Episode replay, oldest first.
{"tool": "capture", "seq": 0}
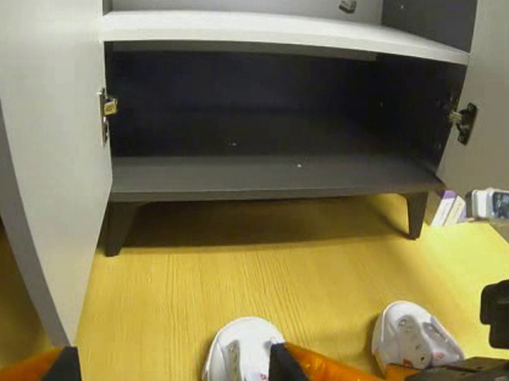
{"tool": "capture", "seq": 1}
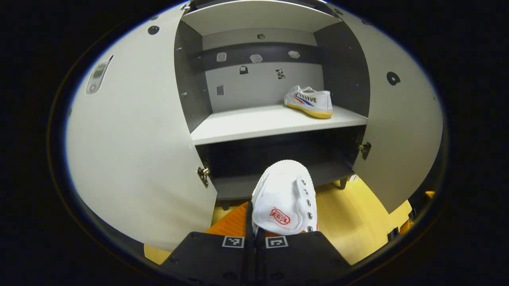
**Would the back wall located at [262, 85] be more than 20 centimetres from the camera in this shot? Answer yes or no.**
Yes

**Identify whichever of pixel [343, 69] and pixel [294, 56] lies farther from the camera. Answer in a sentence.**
The more distant is pixel [294, 56].

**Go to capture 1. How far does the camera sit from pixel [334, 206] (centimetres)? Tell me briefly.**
34.0 centimetres.

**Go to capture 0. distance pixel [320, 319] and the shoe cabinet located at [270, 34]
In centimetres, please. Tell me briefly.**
~36.9 centimetres

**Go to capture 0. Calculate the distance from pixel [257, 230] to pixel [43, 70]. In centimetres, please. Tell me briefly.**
44.3 centimetres or so.

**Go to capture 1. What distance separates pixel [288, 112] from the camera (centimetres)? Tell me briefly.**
35.5 centimetres or so.

